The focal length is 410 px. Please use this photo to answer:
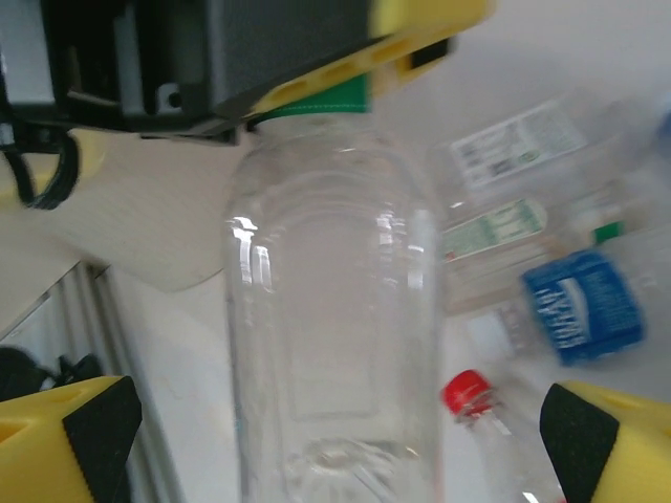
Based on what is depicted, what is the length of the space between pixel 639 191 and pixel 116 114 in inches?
13.55

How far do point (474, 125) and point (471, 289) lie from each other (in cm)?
19.2

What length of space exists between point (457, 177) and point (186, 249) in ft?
0.929

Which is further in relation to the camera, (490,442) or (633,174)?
(633,174)

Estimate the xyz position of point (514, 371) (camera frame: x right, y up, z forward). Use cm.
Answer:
(12.3, -8.1, 27.8)

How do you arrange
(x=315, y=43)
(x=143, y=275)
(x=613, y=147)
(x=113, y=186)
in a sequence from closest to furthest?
(x=315, y=43) → (x=613, y=147) → (x=113, y=186) → (x=143, y=275)

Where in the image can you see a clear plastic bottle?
[333, 314]

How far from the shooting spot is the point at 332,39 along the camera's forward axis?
0.078 meters

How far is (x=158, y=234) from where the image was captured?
1.347 feet

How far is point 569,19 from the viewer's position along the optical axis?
0.447 metres

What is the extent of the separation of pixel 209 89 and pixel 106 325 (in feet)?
1.710

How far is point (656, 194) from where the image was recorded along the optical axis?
30.0cm

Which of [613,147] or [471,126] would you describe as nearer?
[613,147]

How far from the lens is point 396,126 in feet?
1.570

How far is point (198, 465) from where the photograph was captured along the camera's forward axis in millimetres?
343

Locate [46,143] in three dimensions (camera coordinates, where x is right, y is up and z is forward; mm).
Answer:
(-94, 36, 134)

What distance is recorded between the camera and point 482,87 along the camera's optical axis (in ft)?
1.471

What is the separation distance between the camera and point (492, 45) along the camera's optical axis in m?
0.482
